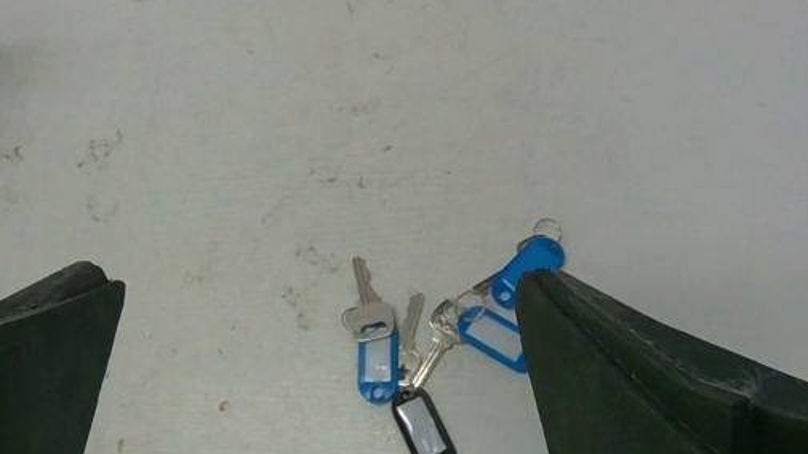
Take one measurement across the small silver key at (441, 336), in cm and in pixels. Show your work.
True size ~ 4.3 cm
Edges: (429, 375), (454, 300)
Size in the image = sqrt((454 - 429)**2 + (375 - 300)**2) = 79 px
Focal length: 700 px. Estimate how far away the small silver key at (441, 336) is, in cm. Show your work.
Depth = focal length * true size / size in the image = 700 * 4.3 / 79 = 38.1 cm
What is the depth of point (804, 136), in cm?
39.5
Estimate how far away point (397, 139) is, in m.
0.446
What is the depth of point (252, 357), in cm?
39.9
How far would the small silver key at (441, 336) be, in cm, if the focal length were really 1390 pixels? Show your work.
Depth = focal length * true size / size in the image = 1390 * 4.3 / 79 = 75.7 cm
